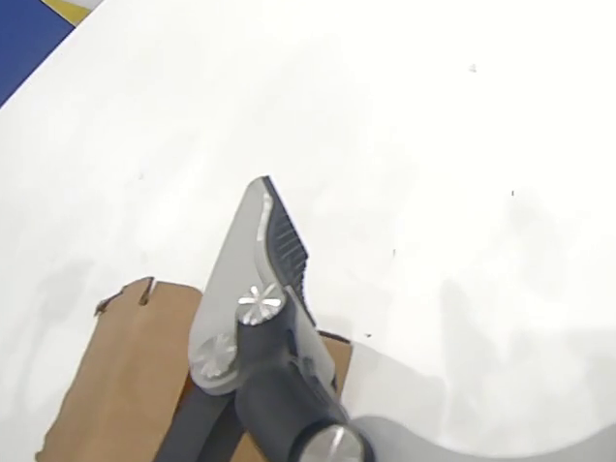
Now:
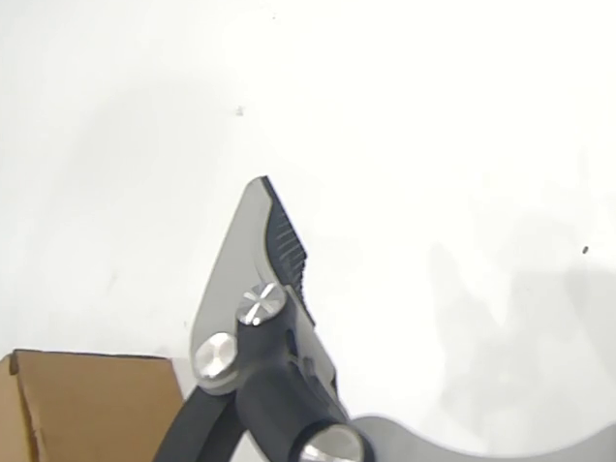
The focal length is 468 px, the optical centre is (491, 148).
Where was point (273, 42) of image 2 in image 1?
[514, 11]
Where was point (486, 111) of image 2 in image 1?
out of view
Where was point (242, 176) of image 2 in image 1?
[469, 127]
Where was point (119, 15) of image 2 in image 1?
out of view
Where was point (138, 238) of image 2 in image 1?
[350, 156]
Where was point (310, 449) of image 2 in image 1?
on the gripper
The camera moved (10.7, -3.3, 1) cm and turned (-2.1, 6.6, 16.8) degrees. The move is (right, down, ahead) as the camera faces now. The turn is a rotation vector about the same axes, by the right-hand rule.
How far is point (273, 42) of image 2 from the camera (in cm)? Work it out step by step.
Match in image 1: (514, 11)
Lens distortion: too large to triangulate
Estimated depth ≈ 34.3 cm
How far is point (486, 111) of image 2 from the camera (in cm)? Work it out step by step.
Match in image 1: out of view, so can't triangulate
Estimated depth ≈ 26.4 cm
